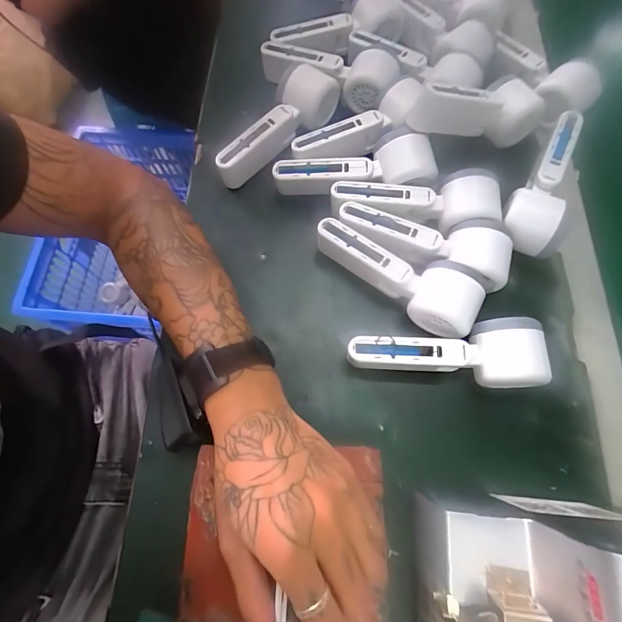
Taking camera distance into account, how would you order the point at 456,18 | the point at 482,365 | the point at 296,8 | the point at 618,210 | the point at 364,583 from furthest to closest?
the point at 618,210 > the point at 296,8 > the point at 456,18 > the point at 482,365 > the point at 364,583

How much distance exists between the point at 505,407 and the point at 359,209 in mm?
228

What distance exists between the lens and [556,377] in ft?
1.082

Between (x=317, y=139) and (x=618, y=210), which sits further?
(x=618, y=210)

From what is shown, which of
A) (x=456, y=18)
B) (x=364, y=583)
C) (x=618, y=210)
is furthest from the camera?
(x=618, y=210)

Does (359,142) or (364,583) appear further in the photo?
(359,142)

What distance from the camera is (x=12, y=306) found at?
663mm

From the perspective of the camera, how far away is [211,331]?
0.274 m

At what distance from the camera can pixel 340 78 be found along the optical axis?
395mm

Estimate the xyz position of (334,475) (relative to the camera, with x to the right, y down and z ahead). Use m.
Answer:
(0.015, 0.105, 0.235)

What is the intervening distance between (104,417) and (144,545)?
171mm

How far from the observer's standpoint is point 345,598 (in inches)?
8.23

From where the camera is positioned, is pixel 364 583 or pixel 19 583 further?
pixel 19 583

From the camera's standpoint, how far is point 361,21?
1.297ft

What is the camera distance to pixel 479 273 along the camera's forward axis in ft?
1.057

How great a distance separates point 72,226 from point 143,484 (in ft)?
0.733

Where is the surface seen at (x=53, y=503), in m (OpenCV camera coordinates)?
(-0.260, 0.193, 0.370)

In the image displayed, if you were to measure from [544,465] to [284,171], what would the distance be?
0.362 metres

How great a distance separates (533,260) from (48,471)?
0.532 m

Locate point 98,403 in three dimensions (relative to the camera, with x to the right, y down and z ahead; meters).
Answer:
(-0.252, 0.108, 0.429)

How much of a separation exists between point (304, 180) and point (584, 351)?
1.042 feet

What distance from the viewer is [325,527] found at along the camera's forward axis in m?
0.212

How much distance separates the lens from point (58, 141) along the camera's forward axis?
0.262 m
